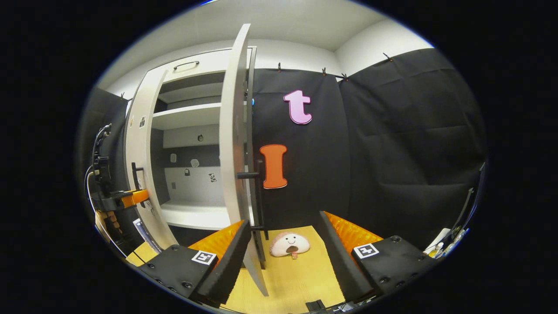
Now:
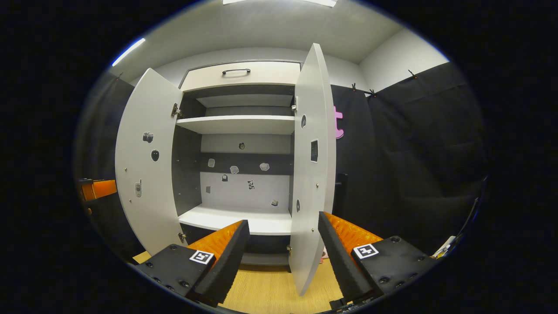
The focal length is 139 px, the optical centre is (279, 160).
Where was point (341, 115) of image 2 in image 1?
[308, 99]
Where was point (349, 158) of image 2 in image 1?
[318, 144]
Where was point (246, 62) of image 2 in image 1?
[198, 54]
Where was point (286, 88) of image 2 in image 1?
hidden
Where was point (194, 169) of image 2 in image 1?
[159, 165]
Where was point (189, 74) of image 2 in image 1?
[147, 74]
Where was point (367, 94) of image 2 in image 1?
[338, 78]
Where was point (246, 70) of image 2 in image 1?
[196, 62]
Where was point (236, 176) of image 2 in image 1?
[197, 170]
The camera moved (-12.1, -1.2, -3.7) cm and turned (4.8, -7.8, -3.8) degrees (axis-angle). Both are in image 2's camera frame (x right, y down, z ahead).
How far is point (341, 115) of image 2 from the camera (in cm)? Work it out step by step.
Same point in image 1: (308, 99)
Lens distortion: too large to triangulate
Depth by eye ≈ 104.2 cm
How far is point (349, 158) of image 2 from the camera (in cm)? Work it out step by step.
Same point in image 1: (318, 144)
Lens distortion: too large to triangulate
Depth by eye ≈ 100.4 cm
